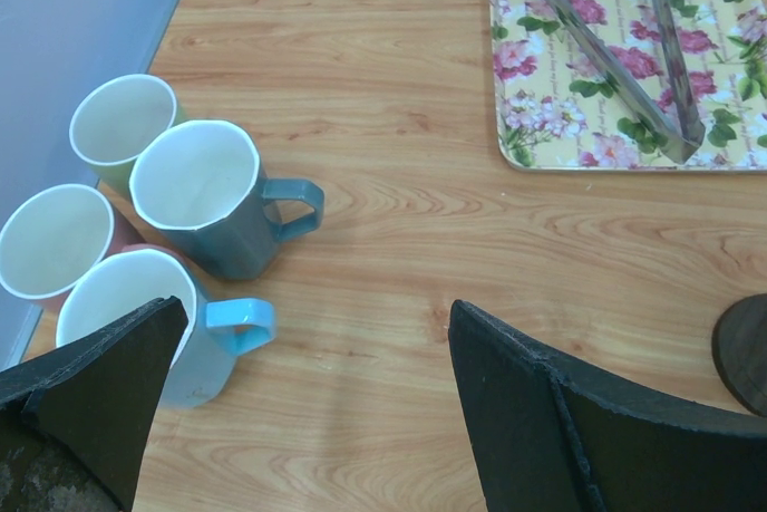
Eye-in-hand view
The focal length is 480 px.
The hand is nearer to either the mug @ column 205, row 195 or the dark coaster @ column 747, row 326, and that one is the mug.
